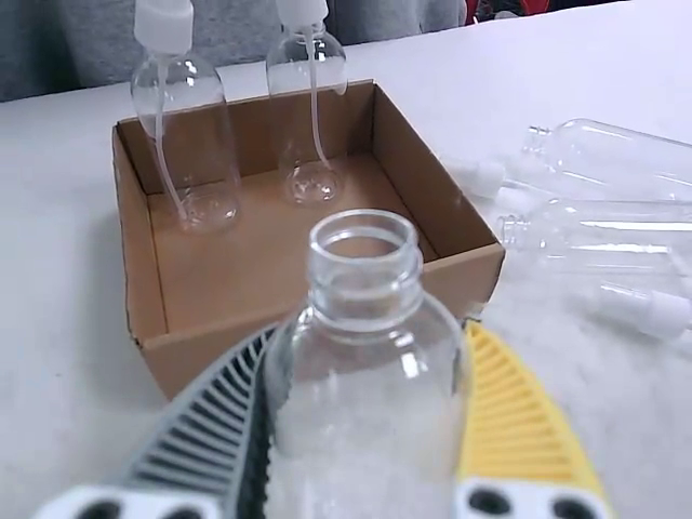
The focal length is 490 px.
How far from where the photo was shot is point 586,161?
0.34m

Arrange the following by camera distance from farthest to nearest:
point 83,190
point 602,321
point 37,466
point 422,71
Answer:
point 422,71 > point 83,190 > point 602,321 > point 37,466

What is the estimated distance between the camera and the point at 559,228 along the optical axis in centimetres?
29.5

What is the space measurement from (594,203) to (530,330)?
0.379 feet

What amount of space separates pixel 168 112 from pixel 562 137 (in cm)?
27.3

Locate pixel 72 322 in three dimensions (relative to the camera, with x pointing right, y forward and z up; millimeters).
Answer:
(-137, 246, -31)

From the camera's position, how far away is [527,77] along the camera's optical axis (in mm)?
415

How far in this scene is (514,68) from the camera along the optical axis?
425 millimetres

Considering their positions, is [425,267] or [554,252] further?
[554,252]

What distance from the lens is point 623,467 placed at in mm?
202

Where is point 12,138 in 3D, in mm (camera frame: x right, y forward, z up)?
(-239, 350, 88)

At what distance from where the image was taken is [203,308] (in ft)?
0.82

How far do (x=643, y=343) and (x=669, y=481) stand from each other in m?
0.07

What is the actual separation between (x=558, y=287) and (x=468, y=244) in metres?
0.06

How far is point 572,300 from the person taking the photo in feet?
0.85

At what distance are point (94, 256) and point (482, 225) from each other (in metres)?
0.21

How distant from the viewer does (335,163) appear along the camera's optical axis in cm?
31.3

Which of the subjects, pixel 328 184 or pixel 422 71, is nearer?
pixel 328 184

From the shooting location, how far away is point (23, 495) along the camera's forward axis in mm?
191

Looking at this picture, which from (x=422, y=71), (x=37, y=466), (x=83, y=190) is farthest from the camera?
(x=422, y=71)

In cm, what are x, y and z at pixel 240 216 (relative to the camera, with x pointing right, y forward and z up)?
(-6.3, 29.2, 2.7)

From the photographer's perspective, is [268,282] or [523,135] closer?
[268,282]

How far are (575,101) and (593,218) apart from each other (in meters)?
0.14
